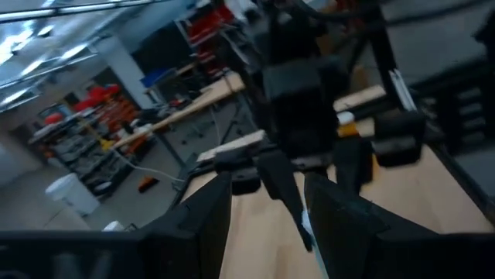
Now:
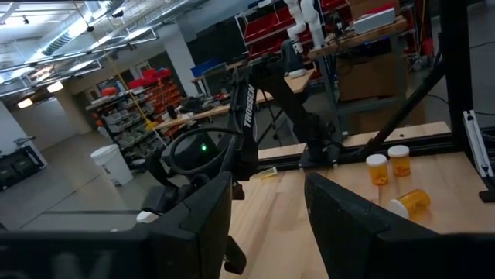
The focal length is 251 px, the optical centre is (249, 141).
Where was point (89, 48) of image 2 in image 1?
[19, 76]
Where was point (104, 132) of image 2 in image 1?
[56, 163]
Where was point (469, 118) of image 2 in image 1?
[396, 77]
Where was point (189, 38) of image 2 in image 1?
[133, 48]
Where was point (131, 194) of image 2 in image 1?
[100, 222]
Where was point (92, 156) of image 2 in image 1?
[48, 191]
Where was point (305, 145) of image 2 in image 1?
[263, 131]
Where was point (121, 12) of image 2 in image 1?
[50, 32]
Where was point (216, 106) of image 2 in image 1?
[173, 112]
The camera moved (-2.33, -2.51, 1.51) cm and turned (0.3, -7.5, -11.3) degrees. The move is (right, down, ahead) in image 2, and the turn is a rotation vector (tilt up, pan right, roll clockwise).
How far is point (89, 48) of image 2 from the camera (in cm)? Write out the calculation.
Same point in image 1: (19, 76)
Lens distortion: small
Corrected for the turn = (19, 76) rotated by (-0.3, 7.5, 11.3) degrees = (88, 47)
Shift in x = 88 − 89 = -1 px, too small to triangulate
Estimated depth ≈ 528.9 cm
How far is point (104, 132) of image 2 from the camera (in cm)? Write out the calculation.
Same point in image 1: (56, 163)
Lens distortion: small
Corrected for the turn = (56, 163) rotated by (-0.3, 7.5, 11.3) degrees = (103, 130)
Shift in y = 130 − 132 = -2 px, too small to triangulate
Estimated depth ≈ 388.5 cm
